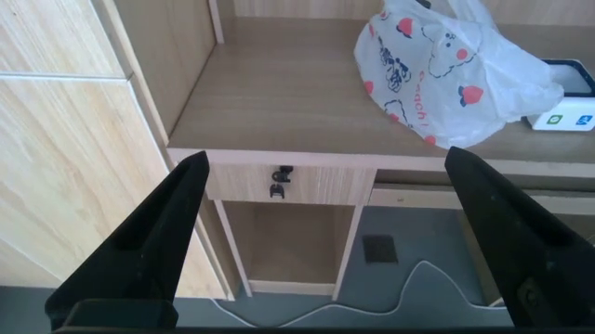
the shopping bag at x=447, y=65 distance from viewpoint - 366 millimetres.
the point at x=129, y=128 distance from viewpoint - 434 millimetres.
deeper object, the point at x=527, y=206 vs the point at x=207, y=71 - The point at x=207, y=71.
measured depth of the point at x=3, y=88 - 390 millimetres.
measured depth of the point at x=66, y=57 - 356 millimetres.
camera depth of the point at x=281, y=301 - 987 millimetres.
